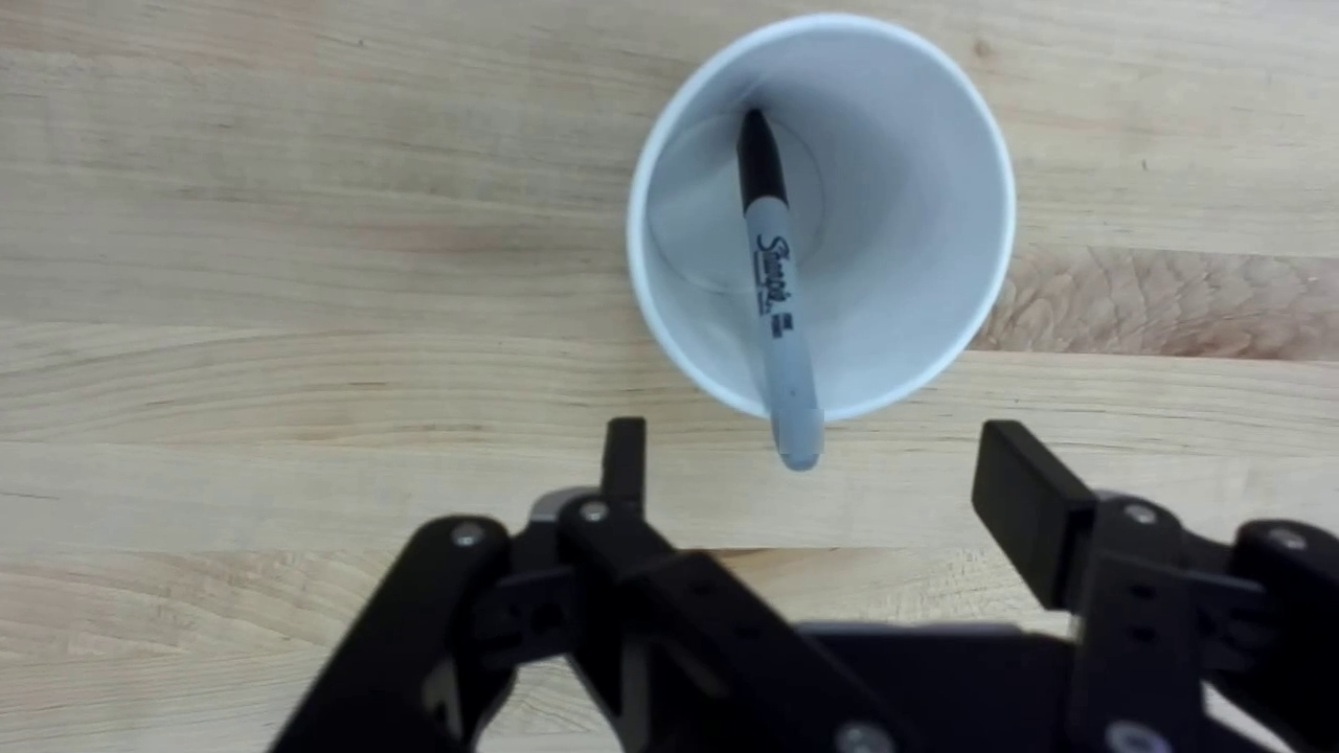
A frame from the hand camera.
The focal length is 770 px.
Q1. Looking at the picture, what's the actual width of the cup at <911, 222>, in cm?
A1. 8.7 centimetres.

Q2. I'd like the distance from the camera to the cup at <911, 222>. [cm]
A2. 21.0 centimetres.

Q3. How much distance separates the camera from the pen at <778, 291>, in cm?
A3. 19.0 centimetres.

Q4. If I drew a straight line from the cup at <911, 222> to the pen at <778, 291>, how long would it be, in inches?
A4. 1.9 inches.

